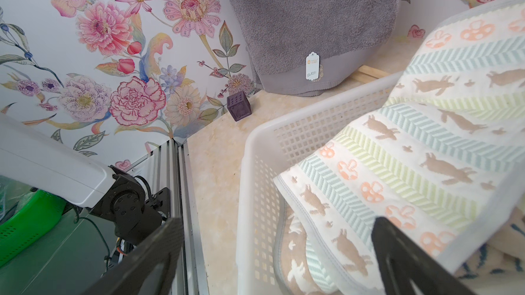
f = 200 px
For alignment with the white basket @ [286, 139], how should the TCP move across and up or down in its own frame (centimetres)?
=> Right by 1.5 cm, down by 10.5 cm
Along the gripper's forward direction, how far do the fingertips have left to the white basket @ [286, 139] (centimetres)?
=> ~24.8 cm
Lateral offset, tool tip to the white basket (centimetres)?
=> Right by 1.5 cm
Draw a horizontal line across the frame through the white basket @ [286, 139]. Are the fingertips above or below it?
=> Below
